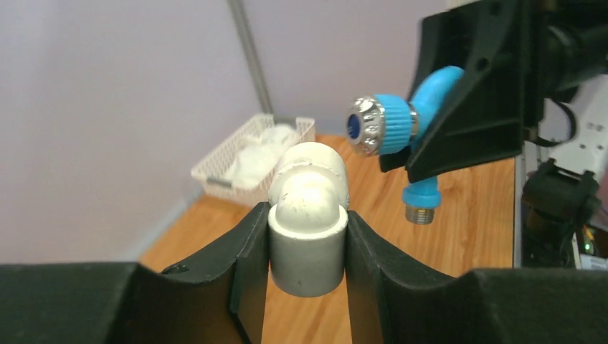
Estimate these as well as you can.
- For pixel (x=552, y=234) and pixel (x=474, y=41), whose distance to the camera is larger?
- pixel (x=552, y=234)
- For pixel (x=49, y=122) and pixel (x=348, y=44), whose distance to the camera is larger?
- pixel (x=348, y=44)
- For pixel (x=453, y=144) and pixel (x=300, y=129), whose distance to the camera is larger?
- pixel (x=300, y=129)
